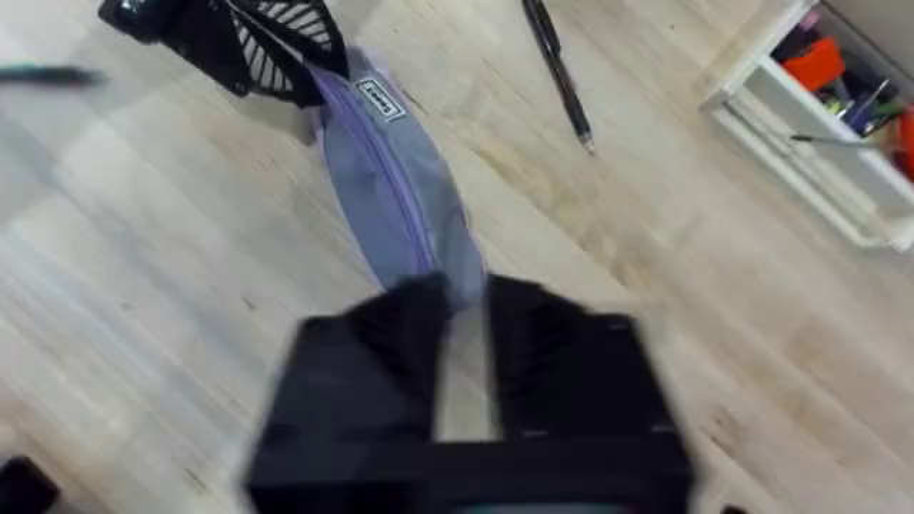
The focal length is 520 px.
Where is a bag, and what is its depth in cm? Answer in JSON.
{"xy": [394, 186], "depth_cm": 32.4}
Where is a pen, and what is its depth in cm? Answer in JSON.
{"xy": [544, 36], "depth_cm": 43.0}
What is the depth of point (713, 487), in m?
0.413
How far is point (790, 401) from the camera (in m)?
0.420
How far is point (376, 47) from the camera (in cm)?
43.2
